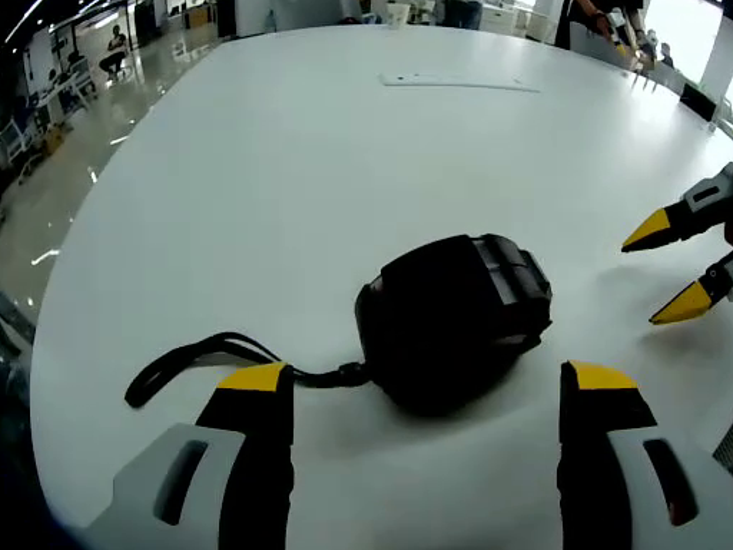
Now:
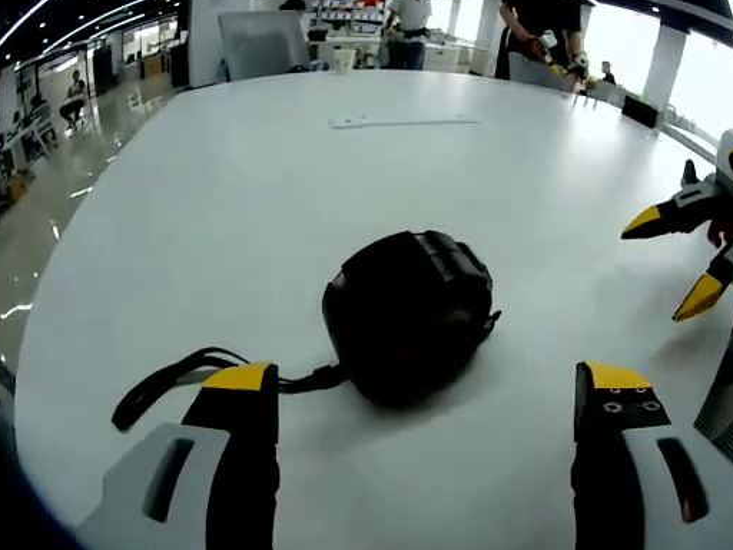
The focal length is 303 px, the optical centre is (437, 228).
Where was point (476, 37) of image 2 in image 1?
[534, 2]
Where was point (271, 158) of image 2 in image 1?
[313, 114]
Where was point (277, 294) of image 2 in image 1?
[307, 271]
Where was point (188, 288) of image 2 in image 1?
[212, 257]
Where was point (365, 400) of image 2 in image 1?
[391, 402]
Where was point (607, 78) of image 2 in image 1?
[666, 60]
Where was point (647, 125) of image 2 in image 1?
[704, 117]
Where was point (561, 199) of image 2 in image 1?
[620, 189]
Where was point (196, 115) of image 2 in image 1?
[237, 66]
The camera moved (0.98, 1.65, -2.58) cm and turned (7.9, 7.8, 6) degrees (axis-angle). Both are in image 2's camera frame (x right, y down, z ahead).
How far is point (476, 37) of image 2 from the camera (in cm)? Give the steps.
Same point in image 1: (534, 2)
Lens distortion: too large to triangulate
Estimated depth ~ 559.2 cm
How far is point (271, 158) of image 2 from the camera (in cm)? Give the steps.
Same point in image 1: (313, 114)
Lens distortion: too large to triangulate
Estimated depth ~ 36.6 cm
